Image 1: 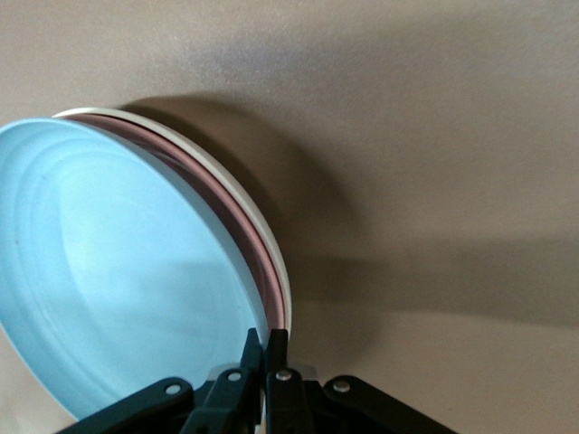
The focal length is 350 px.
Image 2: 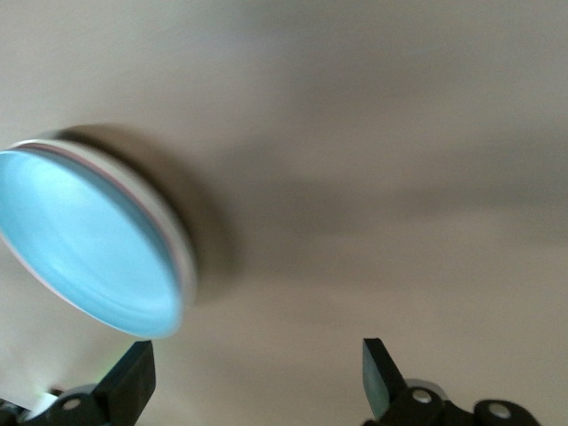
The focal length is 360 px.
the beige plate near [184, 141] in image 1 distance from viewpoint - 15 centimeters
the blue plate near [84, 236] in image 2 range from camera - 32 centimeters
